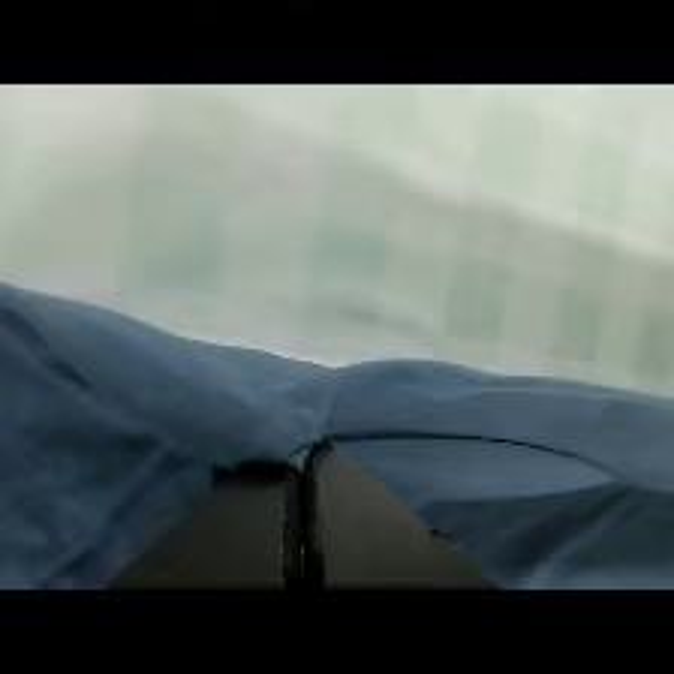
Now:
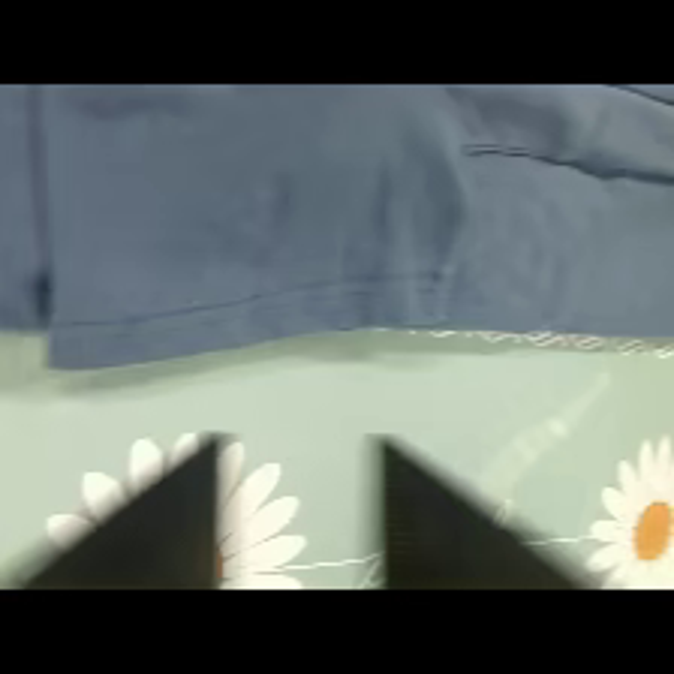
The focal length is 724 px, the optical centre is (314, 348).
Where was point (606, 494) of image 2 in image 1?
out of view
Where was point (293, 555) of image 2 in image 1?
out of view
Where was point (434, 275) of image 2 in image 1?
out of view
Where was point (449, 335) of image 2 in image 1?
out of view
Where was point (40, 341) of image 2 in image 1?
out of view
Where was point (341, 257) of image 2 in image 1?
out of view
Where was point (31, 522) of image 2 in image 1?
out of view
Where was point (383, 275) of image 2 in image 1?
out of view
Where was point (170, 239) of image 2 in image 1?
out of view
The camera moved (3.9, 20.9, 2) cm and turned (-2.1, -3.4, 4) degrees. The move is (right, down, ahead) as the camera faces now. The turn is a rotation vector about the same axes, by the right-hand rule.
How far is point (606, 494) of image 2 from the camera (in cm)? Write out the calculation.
In image 1: out of view, so can't triangulate
Depth by eye ≈ 42.8 cm
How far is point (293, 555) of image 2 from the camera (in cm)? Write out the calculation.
In image 1: out of view, so can't triangulate
Depth by eye ≈ 32.6 cm
